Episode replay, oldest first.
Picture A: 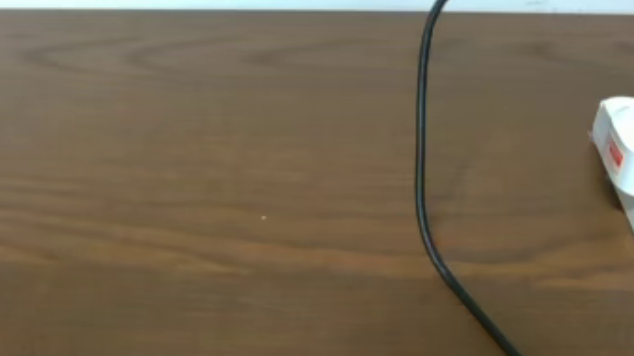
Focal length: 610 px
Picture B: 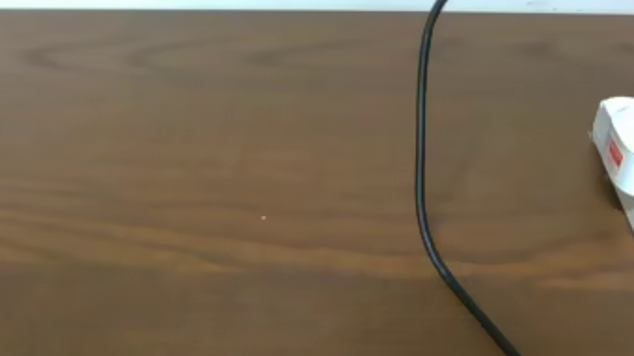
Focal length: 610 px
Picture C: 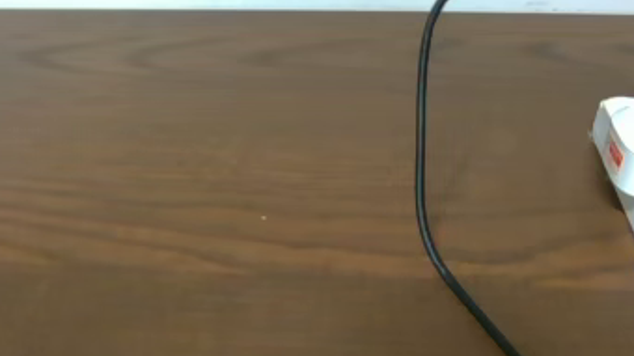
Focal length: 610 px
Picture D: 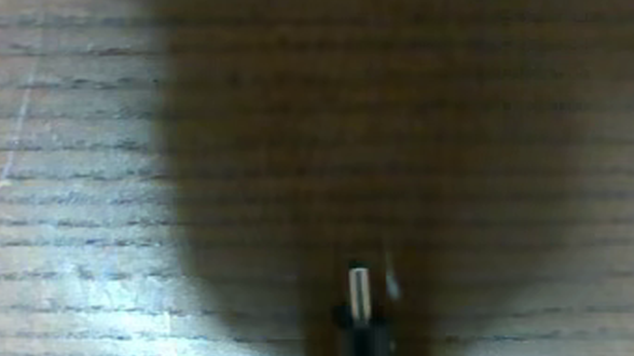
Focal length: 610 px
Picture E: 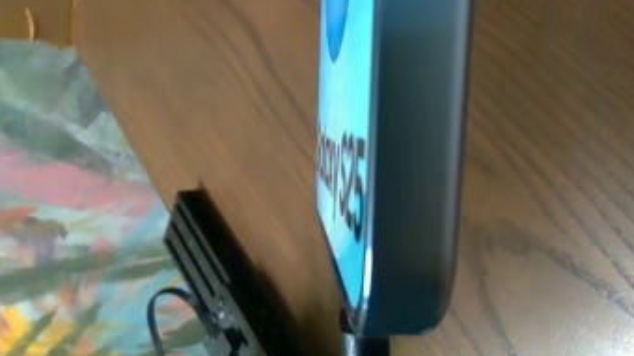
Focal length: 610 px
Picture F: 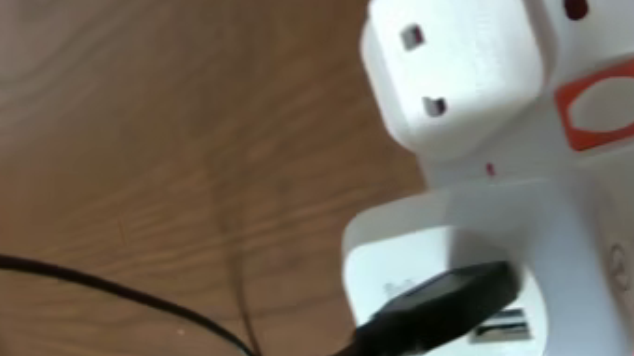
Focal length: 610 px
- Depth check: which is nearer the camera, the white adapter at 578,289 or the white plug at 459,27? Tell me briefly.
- the white adapter
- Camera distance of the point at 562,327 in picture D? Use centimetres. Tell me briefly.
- About 8.3 cm.
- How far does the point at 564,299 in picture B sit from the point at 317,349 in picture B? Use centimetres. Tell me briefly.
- Around 11.8 cm.
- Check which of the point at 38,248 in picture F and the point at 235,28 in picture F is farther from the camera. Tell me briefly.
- The point at 38,248 in picture F is more distant.
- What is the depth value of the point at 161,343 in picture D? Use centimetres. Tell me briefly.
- Somewhere near 8.9 cm.
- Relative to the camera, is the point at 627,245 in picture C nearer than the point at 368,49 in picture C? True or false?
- true
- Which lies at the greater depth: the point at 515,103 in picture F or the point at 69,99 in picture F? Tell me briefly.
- the point at 69,99 in picture F
